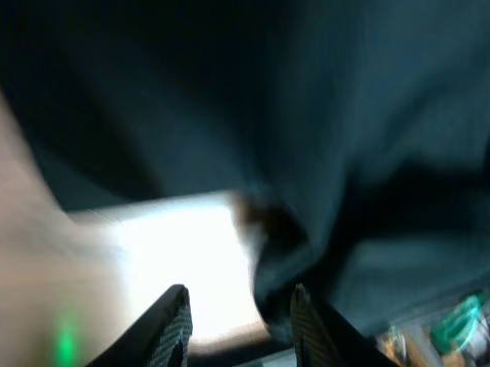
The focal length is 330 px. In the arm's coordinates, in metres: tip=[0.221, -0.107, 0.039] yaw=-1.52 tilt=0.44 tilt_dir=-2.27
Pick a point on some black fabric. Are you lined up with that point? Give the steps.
Black fabric: at (365, 111)
Where the gripper would land: (197, 183)
Offset right in the picture ≈ 0.070 m
Offset up in the picture ≈ 0.020 m
Picture right, in the arm's axes = (cos(yaw), sin(yaw)) = (cos(-1.52), sin(-1.52)) = (0.051, -0.999)
Picture up, in the arm's axes = (-sin(yaw), cos(yaw)) = (0.999, 0.051)
Move = offset right · picture right + offset up · picture up = 0.070 · (0.051, -0.999) + 0.020 · (0.999, 0.051) = (0.024, -0.069) m
Target = tip + move = (0.221, -0.107) + (0.024, -0.069) = (0.245, -0.176) m
Distance to move = √(0.024² + (-0.069)²) = 0.073 m
Lined up (within 0.02 m)? 0.073 ≥ 0.02, so no
